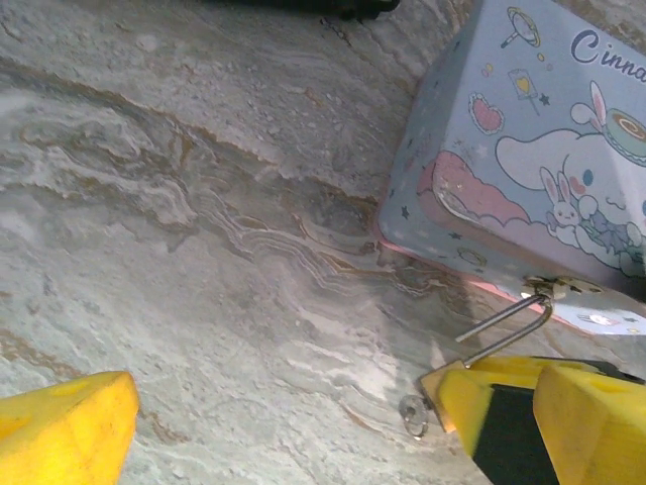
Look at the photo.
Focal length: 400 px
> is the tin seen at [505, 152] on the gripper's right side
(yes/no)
Yes.
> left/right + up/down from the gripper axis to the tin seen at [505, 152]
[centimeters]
Go 7.3 cm right and 3.4 cm up.
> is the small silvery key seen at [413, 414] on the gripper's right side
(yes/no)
Yes.
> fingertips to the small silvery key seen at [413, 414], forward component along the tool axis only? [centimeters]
Around 8.3 cm forward.
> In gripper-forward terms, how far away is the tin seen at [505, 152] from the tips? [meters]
The tin seen at [505, 152] is 0.101 m ahead.
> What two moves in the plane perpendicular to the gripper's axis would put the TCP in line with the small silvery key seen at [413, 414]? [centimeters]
You'd move 4.4 cm right and 10.3 cm down.
